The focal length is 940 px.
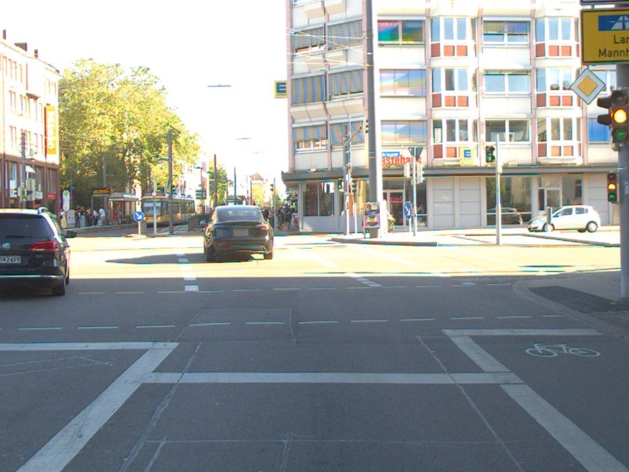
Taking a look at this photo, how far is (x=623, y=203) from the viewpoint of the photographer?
195 feet

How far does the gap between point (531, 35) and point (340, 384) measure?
178ft

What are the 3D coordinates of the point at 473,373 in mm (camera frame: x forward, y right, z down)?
(8368, 1425, 1174)

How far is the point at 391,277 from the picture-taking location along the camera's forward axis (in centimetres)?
1964

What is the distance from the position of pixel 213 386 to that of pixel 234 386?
8.2 inches

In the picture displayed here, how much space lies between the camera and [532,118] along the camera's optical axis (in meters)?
58.6

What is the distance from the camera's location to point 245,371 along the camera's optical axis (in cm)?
840

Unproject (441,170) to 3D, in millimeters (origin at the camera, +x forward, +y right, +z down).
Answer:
(57131, 7807, -3793)

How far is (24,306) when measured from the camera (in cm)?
1426

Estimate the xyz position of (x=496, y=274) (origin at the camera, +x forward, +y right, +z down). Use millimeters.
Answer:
(20054, 3917, 789)

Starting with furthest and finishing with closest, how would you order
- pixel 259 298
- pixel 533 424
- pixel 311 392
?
pixel 259 298 > pixel 311 392 > pixel 533 424

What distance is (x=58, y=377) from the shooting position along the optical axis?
321 inches

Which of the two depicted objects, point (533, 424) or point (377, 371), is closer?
point (533, 424)

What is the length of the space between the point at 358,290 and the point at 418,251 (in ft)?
37.7

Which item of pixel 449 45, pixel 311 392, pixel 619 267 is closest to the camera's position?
pixel 311 392

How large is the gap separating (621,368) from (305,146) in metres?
53.4

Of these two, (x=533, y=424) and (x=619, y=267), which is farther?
(x=619, y=267)

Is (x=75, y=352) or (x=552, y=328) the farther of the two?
(x=552, y=328)

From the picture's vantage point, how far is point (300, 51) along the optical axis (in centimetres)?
6216

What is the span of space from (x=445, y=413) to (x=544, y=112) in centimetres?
5400

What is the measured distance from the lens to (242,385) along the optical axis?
7.73 meters

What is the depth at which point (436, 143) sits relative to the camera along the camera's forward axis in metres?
58.1

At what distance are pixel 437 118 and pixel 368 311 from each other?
4587 centimetres
